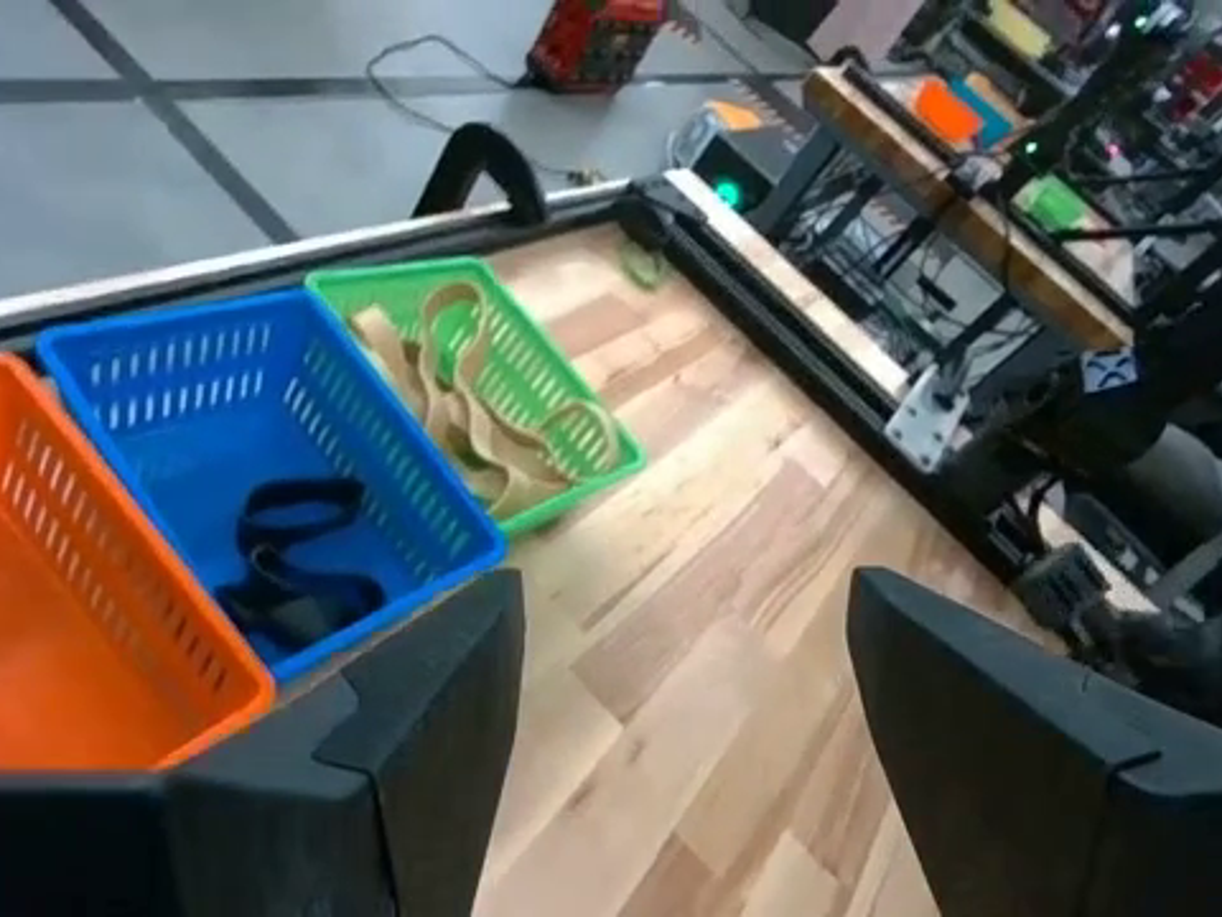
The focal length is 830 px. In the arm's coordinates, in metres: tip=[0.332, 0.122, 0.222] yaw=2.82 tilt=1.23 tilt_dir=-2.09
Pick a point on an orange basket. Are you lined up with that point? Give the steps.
Orange basket: at (24, 648)
Where the gripper would land if it went straight down: below the picture
Gap right in the picture ≈ -0.114 m
Gap up in the picture ≈ 0.090 m
Picture right, in the arm's axes = (cos(yaw), sin(yaw)) = (cos(2.82), sin(2.82)) = (-0.949, 0.316)
Picture up, in the arm's axes = (-sin(yaw), cos(yaw)) = (-0.316, -0.949)
Move = gap right × picture right + gap up × picture up = -0.114 × (-0.949, 0.316) + 0.090 × (-0.316, -0.949) = (0.080, -0.121) m
Goal = tip + move = (0.332, 0.122) + (0.080, -0.121) = (0.412, 0.001) m
Distance to move = √(0.080² + (-0.121)²) = 0.145 m
Lined up (within 0.02 m)? 0.145 ≥ 0.02, so no
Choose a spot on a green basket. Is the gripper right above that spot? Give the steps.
Green basket: at (528, 378)
Where the gripper would land if it went straight down: below the picture
Gap right in the picture ≈ 0.035 m
Gap up in the picture ≈ 0.294 m
Picture right, in the arm's axes = (cos(yaw), sin(yaw)) = (cos(2.82), sin(2.82)) = (-0.949, 0.316)
Picture up, in the arm's axes = (-sin(yaw), cos(yaw)) = (-0.316, -0.949)
Move = gap right × picture right + gap up × picture up = 0.035 × (-0.949, 0.316) + 0.294 × (-0.316, -0.949) = (-0.126, -0.268) m
Goal = tip + move = (0.332, 0.122) + (-0.126, -0.268) = (0.206, -0.146) m
Distance to move = √((-0.126)² + (-0.268)²) = 0.296 m
Lined up (within 0.02 m)? 0.296 ≥ 0.02, so no
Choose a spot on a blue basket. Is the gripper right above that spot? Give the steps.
Blue basket: at (227, 396)
Where the gripper would land if it went straight down: below the picture
Gap right in the picture ≈ -0.096 m
Gap up in the picture ≈ 0.221 m
Picture right, in the arm's axes = (cos(yaw), sin(yaw)) = (cos(2.82), sin(2.82)) = (-0.949, 0.316)
Picture up, in the arm's axes = (-sin(yaw), cos(yaw)) = (-0.316, -0.949)
Move = gap right × picture right + gap up × picture up = -0.096 × (-0.949, 0.316) + 0.221 × (-0.316, -0.949) = (0.021, -0.240) m
Goal = tip + move = (0.332, 0.122) + (0.021, -0.240) = (0.353, -0.118) m
Distance to move = √(0.021² + (-0.240)²) = 0.241 m
Lined up (within 0.02 m)? 0.241 ≥ 0.02, so no
